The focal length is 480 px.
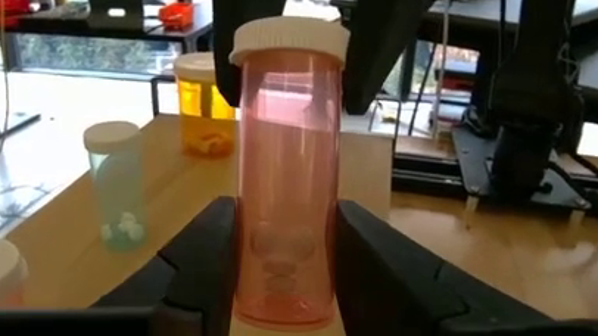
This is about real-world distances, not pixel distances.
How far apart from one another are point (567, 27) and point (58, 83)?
3792mm

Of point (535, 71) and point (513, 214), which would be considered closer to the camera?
point (535, 71)

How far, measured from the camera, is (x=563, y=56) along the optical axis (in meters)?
0.509

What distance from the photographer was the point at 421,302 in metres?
0.066

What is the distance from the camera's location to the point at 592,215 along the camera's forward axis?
0.581 meters

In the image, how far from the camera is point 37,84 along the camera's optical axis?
11.525 ft

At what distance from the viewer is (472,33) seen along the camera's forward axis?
2.925 feet

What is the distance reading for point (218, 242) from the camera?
0.081 metres

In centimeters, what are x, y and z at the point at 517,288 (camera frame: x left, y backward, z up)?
(-19.8, -46.5, -10.9)

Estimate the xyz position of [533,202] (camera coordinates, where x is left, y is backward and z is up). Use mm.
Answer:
(-262, -570, -38)

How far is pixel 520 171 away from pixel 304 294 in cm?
53.7

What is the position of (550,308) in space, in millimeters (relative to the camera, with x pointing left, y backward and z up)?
(-215, -443, -121)

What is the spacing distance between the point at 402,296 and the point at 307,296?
35mm

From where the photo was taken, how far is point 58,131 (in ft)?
9.345

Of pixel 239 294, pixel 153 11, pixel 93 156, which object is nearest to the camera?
pixel 239 294

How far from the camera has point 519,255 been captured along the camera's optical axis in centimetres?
51.0

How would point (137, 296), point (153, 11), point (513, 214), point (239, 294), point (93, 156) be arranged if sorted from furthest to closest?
point (153, 11) → point (513, 214) → point (93, 156) → point (239, 294) → point (137, 296)

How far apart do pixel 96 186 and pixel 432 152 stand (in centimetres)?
55.3

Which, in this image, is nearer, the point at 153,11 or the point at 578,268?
the point at 578,268

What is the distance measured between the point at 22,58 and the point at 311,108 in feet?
13.409

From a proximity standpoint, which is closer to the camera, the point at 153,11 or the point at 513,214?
the point at 513,214

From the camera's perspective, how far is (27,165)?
244.4 centimetres

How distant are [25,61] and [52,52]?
244 mm
